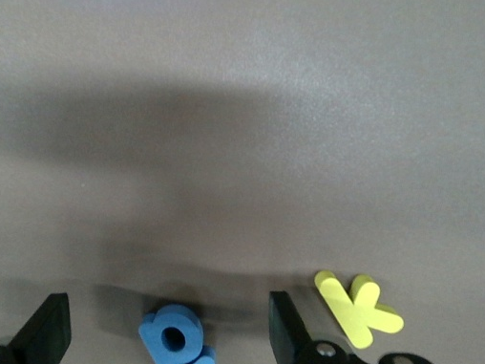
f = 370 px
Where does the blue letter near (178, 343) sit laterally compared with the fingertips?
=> My estimate is 0.4 cm to the right.
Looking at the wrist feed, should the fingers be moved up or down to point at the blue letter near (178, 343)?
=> Down, as the camera sees it.
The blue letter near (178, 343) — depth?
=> It's 15.6 cm away.
